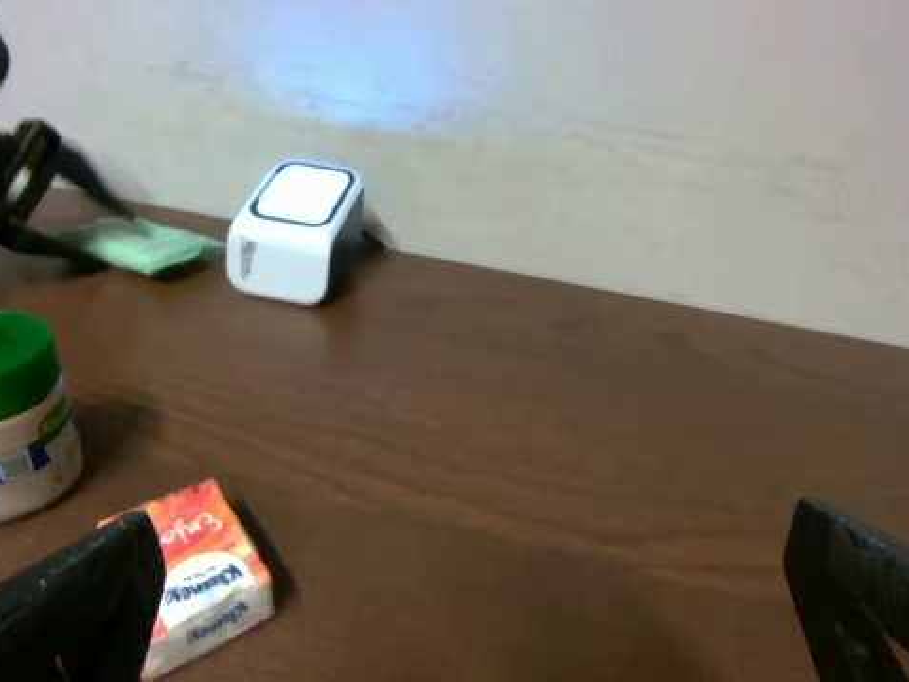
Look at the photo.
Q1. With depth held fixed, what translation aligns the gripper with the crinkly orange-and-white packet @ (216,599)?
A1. Left by 9.7 centimetres and down by 11.9 centimetres

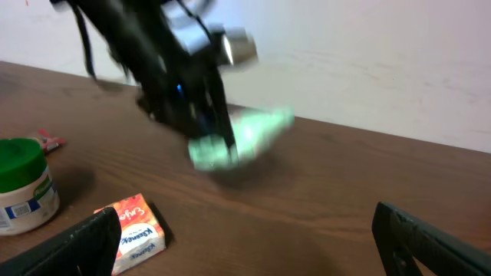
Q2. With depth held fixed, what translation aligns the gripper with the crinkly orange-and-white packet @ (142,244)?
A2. Left by 9.7 centimetres and down by 11.9 centimetres

